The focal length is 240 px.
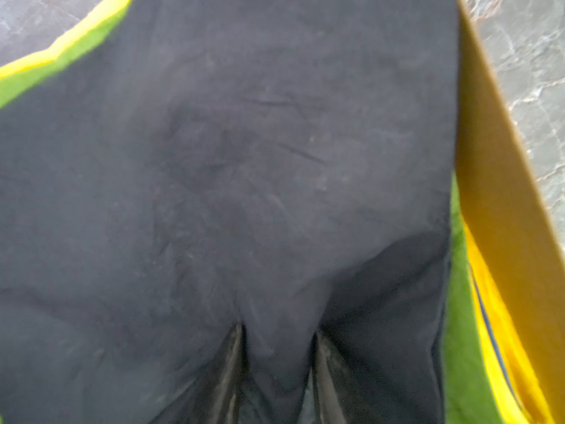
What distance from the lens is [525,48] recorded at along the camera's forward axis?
10.2 centimetres

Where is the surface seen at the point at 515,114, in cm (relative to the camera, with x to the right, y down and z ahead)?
(10.1, -4.0, 10.5)

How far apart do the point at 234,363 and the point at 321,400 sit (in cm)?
3.0

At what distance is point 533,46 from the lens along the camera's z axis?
0.101m

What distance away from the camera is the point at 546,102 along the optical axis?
10.3cm

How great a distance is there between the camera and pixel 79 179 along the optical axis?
9.0 cm

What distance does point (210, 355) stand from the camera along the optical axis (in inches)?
4.01

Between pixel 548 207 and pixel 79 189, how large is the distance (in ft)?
0.642

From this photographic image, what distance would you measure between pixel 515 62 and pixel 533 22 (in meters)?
0.016

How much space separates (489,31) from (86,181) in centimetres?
17.7

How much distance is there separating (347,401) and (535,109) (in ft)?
0.438

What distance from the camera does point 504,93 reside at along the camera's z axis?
0.104m

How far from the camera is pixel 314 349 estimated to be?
83 mm

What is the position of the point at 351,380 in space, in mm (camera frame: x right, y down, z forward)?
(19, 43, 67)

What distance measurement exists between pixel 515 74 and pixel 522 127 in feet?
0.071

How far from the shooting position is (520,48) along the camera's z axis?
10.2 cm

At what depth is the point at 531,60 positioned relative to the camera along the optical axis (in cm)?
10.2

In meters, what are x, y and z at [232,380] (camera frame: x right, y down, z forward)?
(-0.016, 0.051, 0.078)
